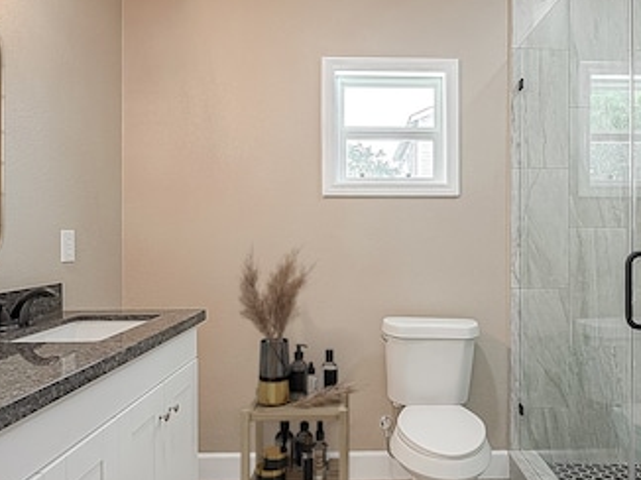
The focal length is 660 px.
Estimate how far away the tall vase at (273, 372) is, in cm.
272.3
